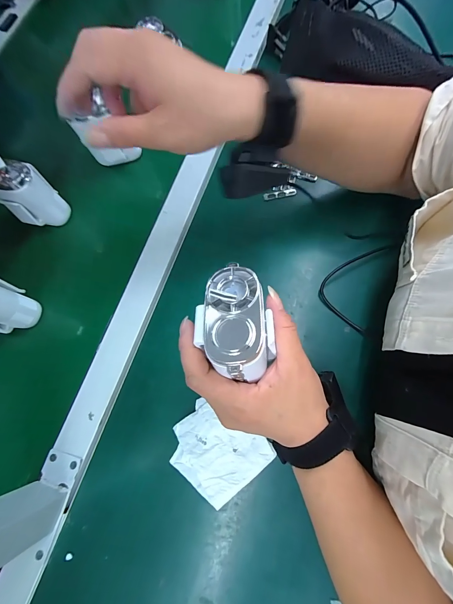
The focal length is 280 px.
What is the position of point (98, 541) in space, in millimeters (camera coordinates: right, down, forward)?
(-129, 244, 284)

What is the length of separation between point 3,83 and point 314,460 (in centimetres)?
79.5

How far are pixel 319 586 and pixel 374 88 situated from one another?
0.477 meters

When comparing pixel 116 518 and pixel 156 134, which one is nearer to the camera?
pixel 156 134

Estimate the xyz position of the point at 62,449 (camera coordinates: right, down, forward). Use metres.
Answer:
(-0.177, 0.162, 0.310)

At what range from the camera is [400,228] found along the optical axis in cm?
32.9

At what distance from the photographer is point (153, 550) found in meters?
0.278

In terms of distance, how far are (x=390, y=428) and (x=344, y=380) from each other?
0.092 m

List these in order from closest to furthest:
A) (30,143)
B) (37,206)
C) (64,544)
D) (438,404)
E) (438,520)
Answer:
(438,520) < (438,404) < (64,544) < (37,206) < (30,143)

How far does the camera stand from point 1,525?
22.4cm

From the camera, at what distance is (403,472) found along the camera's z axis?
0.577ft

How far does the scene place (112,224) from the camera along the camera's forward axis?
0.465 metres

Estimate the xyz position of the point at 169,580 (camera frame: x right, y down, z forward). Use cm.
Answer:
(-5.4, 27.2, 26.6)

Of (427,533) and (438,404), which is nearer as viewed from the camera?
(427,533)

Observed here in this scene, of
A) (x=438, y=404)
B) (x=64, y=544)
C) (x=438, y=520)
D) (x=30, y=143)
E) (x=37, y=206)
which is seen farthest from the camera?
(x=30, y=143)

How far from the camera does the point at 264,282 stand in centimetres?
34.4

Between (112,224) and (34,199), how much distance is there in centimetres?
11.7

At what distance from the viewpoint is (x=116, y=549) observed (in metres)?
0.280

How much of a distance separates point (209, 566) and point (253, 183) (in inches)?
14.52

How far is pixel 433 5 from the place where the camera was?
24.69 inches

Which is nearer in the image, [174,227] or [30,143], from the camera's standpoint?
[174,227]

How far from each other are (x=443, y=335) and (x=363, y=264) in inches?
6.48

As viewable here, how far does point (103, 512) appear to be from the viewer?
289 mm
